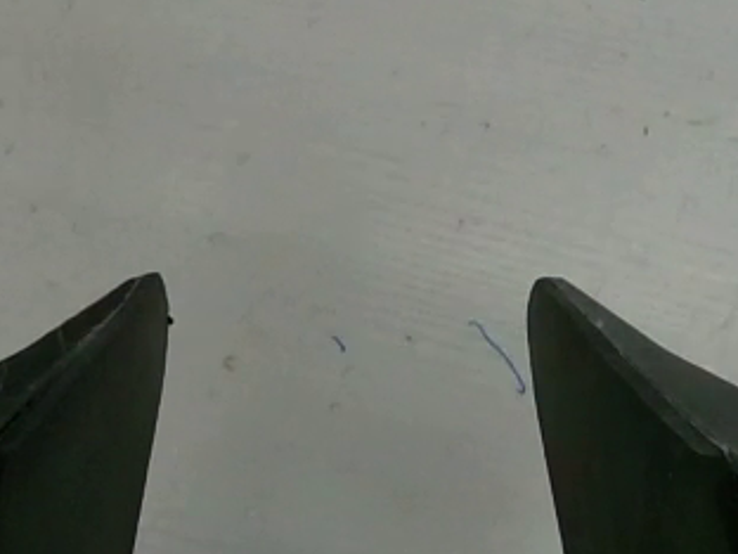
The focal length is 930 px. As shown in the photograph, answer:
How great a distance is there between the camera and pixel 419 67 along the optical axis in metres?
0.276

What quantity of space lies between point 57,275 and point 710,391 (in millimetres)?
213

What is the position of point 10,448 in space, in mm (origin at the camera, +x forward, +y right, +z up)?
(85, -32, -15)

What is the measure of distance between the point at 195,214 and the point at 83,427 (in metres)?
0.169

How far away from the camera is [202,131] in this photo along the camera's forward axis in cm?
27.5

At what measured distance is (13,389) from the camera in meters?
0.098

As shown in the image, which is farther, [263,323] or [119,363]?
[263,323]

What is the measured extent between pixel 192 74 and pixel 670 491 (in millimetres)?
223

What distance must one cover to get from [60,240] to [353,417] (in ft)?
0.329

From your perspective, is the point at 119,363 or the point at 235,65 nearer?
the point at 119,363

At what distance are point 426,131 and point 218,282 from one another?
0.246 ft

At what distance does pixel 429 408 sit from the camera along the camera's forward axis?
26.0cm

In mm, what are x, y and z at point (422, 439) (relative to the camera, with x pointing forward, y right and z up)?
(259, 14, -44)

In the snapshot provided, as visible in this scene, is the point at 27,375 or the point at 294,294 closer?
the point at 27,375

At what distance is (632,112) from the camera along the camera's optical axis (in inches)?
10.65

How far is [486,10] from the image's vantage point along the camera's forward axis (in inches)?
10.94

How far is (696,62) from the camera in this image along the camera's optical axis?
0.272m

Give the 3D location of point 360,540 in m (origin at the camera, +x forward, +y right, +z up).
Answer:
(0.255, -0.002, -0.070)

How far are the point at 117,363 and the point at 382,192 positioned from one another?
158mm

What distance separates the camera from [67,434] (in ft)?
0.331

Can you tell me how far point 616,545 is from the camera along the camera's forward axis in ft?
0.349
